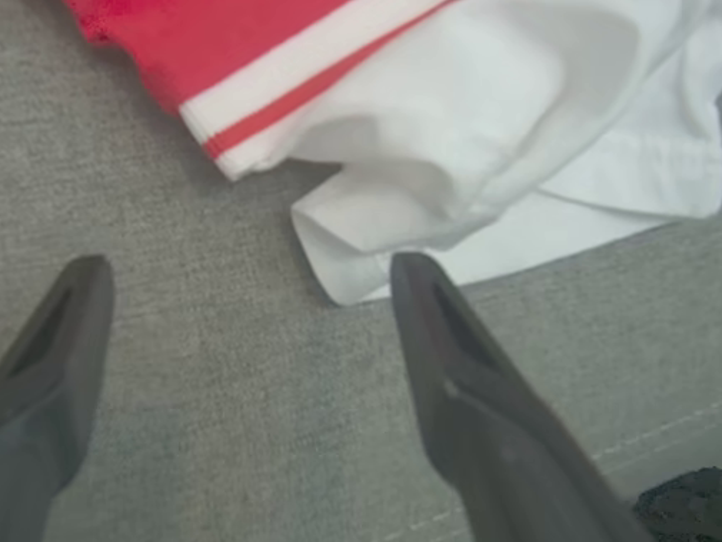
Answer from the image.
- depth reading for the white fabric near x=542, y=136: 119 millimetres
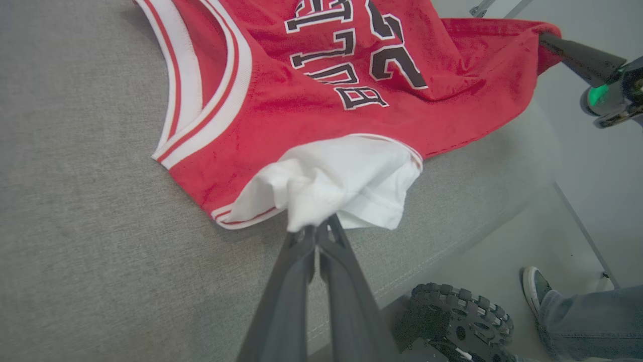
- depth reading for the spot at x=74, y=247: 131 millimetres
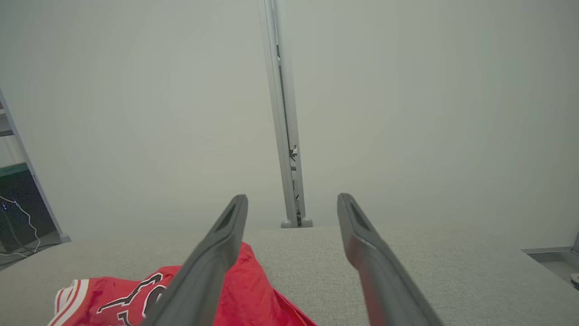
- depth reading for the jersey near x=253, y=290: 254 millimetres
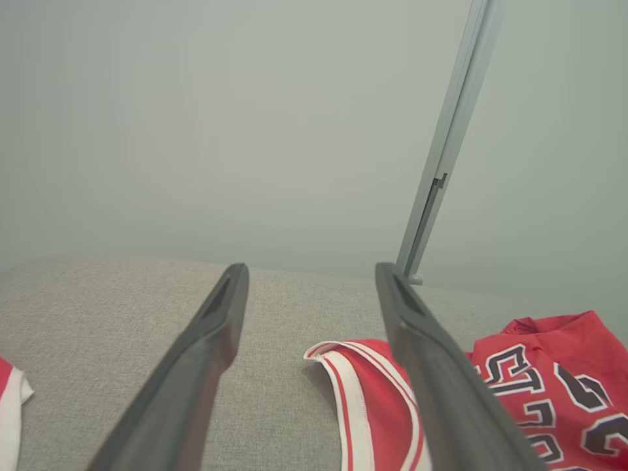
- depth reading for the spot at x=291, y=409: 246 millimetres
